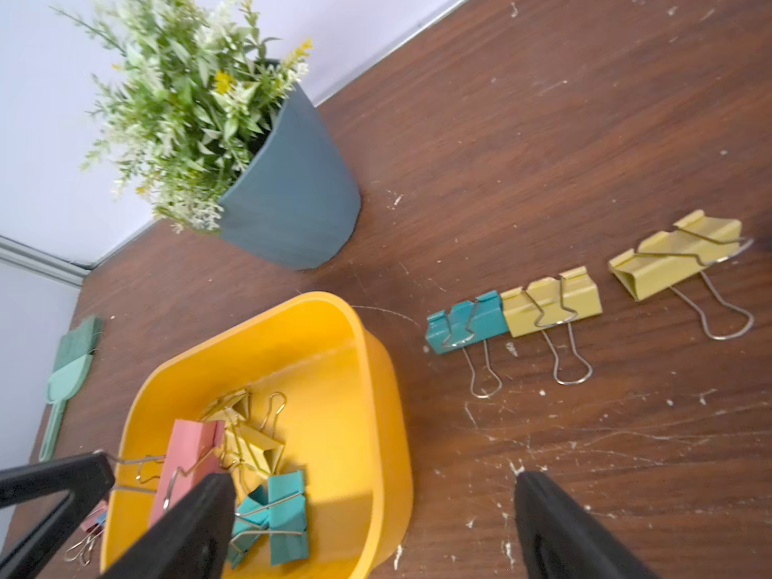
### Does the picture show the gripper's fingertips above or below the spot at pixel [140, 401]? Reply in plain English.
The gripper's fingertips appear below the spot at pixel [140, 401] in the picture.

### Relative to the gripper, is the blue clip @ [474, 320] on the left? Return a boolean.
false

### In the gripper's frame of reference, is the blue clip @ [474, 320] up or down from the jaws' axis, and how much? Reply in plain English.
The up/down offset of the blue clip @ [474, 320] from the tool axis, in the gripper frame, is 0.028m down.

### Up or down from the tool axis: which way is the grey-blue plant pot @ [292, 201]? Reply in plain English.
In gripper coordinates, the vertical direction toward the grey-blue plant pot @ [292, 201] is up.

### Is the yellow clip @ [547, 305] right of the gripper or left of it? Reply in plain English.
The yellow clip @ [547, 305] is positioned to the gripper's right.

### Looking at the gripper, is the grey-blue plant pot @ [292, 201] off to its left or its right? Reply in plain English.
Relative to the end effector, the grey-blue plant pot @ [292, 201] falls on the left.

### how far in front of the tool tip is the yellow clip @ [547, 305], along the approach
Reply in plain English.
For the fingertips to be even with the yellow clip @ [547, 305], the arm must advance 0.123m.

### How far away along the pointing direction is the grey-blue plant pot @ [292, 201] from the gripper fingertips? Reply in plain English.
To be level with the grey-blue plant pot @ [292, 201], the gripper must still advance 0.200m.

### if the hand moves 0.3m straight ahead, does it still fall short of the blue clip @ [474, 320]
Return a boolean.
false

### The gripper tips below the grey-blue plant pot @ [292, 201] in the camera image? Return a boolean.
True.

